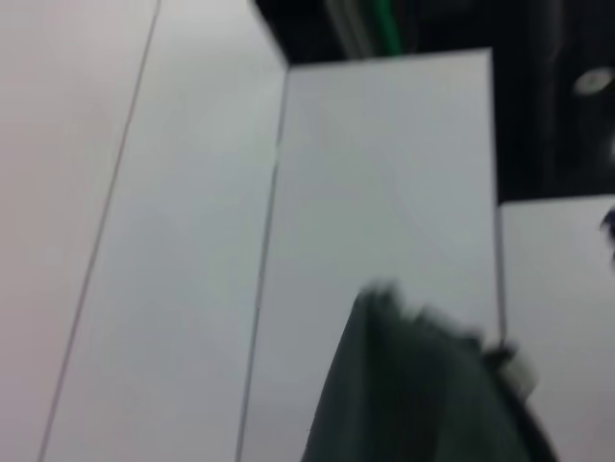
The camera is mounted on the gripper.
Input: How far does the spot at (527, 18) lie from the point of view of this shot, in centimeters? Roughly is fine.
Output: Approximately 255 centimeters.
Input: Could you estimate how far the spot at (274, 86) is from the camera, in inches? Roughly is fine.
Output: Approximately 45 inches.
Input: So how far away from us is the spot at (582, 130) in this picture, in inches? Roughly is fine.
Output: Approximately 102 inches.
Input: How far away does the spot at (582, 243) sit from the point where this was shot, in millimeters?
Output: Approximately 1008 millimeters.
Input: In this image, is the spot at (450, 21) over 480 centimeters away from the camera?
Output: No.
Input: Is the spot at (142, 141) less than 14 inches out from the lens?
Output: No.
